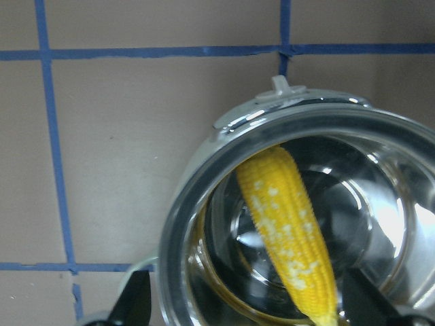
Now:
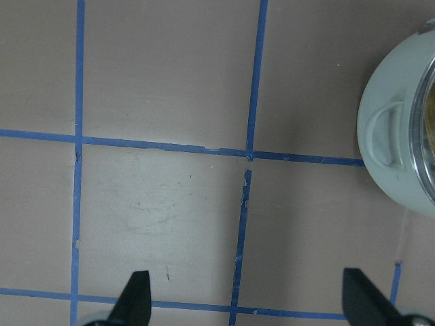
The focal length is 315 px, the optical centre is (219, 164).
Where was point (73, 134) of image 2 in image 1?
out of view
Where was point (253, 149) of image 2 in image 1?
[73, 262]
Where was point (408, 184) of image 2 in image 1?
out of view
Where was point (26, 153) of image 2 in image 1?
out of view
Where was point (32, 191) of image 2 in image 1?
out of view
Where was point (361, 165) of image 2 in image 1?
hidden
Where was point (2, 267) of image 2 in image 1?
out of view
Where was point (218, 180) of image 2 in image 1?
[41, 298]
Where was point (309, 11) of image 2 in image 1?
[107, 97]
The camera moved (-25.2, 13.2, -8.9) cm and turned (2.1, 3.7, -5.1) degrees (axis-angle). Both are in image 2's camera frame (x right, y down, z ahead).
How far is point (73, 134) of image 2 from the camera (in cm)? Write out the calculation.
Match in image 1: out of view, so can't triangulate
Depth ≈ 43.6 cm
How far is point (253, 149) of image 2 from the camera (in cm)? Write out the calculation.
Match in image 1: (73, 262)
Lens distortion: small
Corrected for the turn = (73, 262) rotated by (-2.1, -3.7, 5.1) degrees = (36, 263)
Parallax in x = 36 - 253 = -217 px
Pixels from centre = 36 - 219 = -183 px
Depth = (focal length × move right - pixels from centre × move ahead) / parallax = (315 × (-25.2) - (-183) × (-8.9)) / (-217) = (-7938 - 1628.7) / (-217) = -9566.7 / (-217) = 44.1 cm
